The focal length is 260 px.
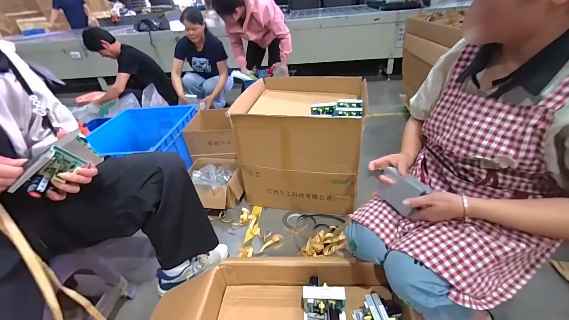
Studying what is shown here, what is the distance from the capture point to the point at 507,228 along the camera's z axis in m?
0.554

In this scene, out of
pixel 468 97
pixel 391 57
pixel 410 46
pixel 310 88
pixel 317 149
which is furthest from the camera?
pixel 391 57

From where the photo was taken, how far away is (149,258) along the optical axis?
1.163m

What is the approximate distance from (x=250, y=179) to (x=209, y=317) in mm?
646

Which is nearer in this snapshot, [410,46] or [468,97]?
[468,97]

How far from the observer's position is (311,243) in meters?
1.073

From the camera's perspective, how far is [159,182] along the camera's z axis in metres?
0.743

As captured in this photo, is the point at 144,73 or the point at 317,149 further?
the point at 144,73

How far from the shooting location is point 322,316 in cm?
71.0

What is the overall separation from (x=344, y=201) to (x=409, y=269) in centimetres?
63.1

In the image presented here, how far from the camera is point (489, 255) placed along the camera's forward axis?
20.83 inches

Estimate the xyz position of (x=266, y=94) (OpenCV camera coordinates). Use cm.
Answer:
(-10.3, -38.3, 151.8)

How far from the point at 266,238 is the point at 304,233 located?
0.570 ft

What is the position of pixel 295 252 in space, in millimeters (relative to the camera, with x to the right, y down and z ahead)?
(45, 387, 1092)

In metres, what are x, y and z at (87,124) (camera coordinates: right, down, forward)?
(-1.348, -0.246, 1.785)

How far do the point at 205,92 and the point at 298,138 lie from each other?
142.4cm

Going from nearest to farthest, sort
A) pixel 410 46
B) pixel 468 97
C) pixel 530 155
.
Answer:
pixel 530 155 < pixel 468 97 < pixel 410 46

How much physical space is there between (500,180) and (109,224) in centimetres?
104.7

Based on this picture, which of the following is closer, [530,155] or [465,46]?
[530,155]

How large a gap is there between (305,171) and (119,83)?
1.717m

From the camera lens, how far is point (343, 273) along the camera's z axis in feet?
2.467

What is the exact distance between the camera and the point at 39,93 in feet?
2.283

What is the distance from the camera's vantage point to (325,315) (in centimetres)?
71.0
